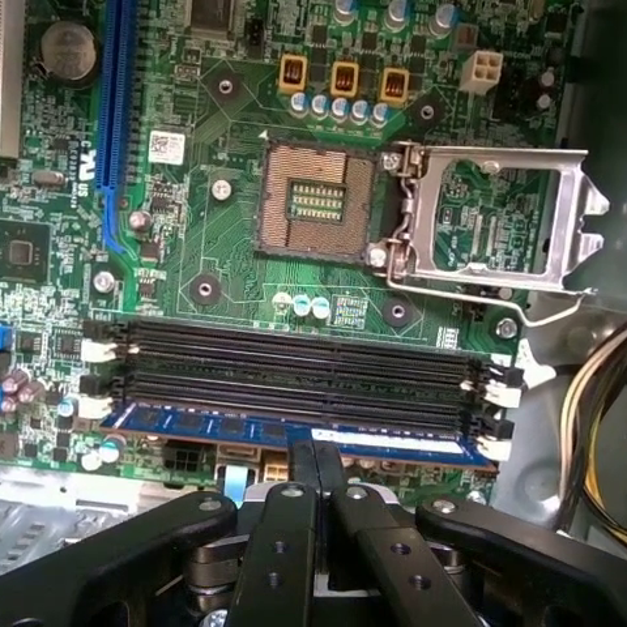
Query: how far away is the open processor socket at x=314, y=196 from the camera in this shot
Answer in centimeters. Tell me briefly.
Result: Close to 19.4 cm.
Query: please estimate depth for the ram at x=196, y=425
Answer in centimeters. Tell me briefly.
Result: Approximately 18.7 cm.
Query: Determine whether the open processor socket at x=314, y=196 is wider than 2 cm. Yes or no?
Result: yes
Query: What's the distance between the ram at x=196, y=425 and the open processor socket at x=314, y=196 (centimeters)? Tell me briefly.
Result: Around 9.5 cm.
